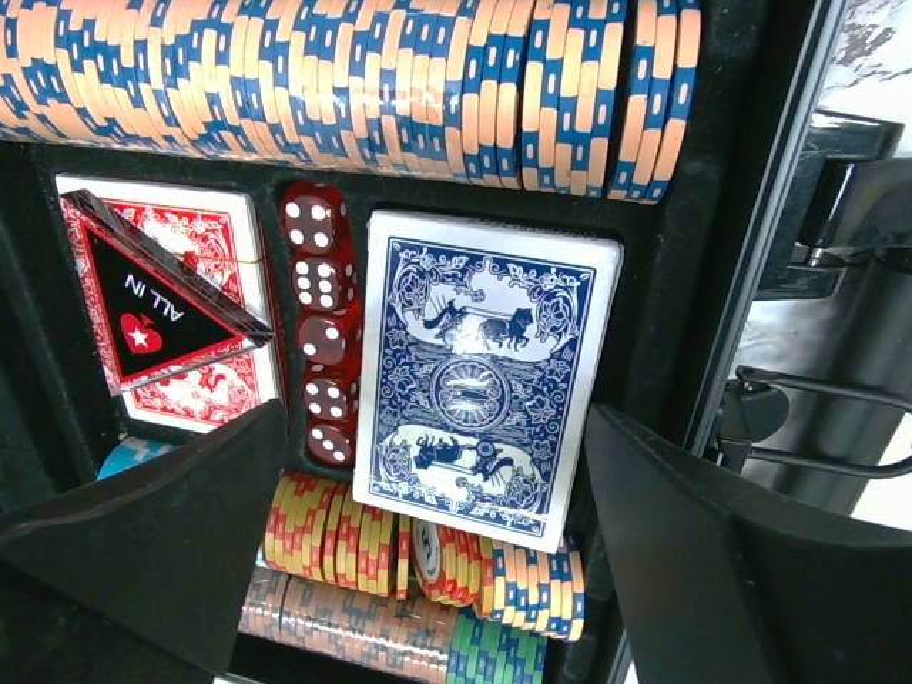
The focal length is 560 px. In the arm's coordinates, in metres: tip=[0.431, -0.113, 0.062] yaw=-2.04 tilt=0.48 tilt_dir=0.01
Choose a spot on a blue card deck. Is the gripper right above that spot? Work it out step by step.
Blue card deck: pixel (486, 317)
Going straight down, the gripper lands at: (445, 400)
Offset right in the image ≈ 0.011 m
Offset up in the image ≈ 0.026 m
Image right, in the arm's axes = (cos(yaw), sin(yaw)) = (cos(-2.04), sin(-2.04)) = (-0.452, -0.892)
Image up, in the arm's axes = (-sin(yaw), cos(yaw)) = (0.892, -0.452)
Move = offset right * image right + offset up * image up = 0.011 * (-0.452, -0.892) + 0.026 * (0.892, -0.452) = (0.018, -0.022) m
New position = tip + move = (0.431, -0.113) + (0.018, -0.022) = (0.449, -0.135) m
Distance to move = sqrt(0.018^2 + (-0.022)^2) = 0.028 m
Lined up (within 0.02 m)? 0.028 >= 0.02, so no
